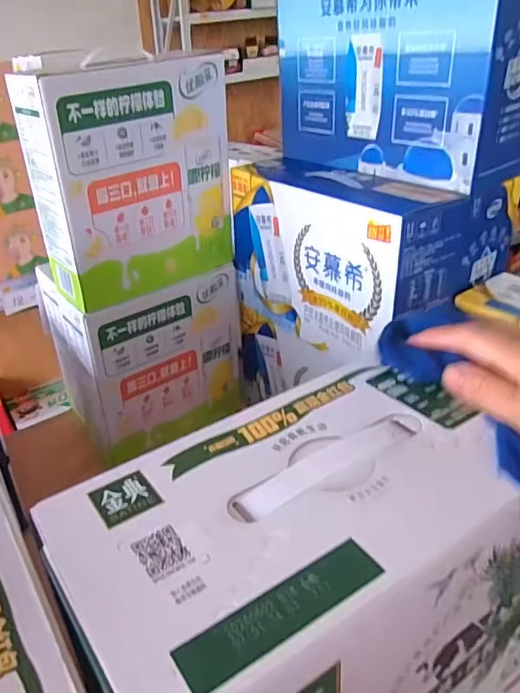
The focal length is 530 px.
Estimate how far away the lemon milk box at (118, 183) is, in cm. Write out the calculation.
Edge pixels: (118, 60), (118, 304)
Actual span ≈ 35.4 cm
Span in pixels = 304 - 60 = 244 px
Depth = focal length × actual span / span in pixels = 530 × 35.4 / 244 = 76.9 cm
